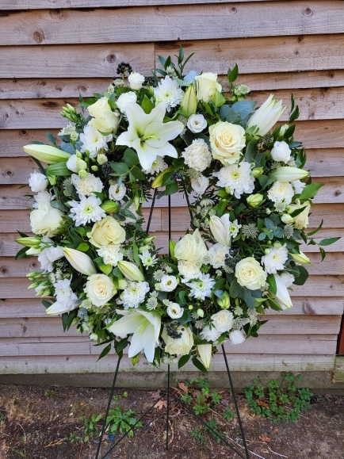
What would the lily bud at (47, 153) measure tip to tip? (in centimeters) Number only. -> 9.7
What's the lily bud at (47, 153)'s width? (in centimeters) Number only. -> 3.6
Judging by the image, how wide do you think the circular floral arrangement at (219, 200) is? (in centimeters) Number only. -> 63.9
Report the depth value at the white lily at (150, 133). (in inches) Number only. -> 45.2
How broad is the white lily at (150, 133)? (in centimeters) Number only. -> 14.0
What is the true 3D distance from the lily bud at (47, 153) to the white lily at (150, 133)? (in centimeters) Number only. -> 22.2
